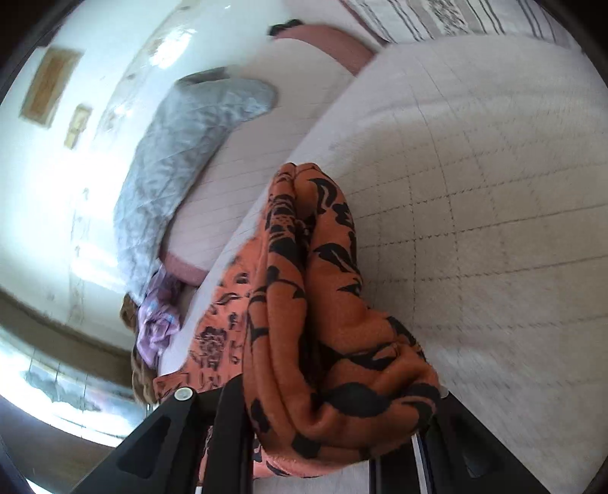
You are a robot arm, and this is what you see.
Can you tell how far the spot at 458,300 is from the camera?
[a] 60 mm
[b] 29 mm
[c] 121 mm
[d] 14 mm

c

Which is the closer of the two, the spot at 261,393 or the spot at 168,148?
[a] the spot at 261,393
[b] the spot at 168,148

a

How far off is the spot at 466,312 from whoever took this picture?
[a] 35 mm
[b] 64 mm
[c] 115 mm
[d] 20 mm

c

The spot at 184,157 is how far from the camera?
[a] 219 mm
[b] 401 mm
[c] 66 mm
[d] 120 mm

b

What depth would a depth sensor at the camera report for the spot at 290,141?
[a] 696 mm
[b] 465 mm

b

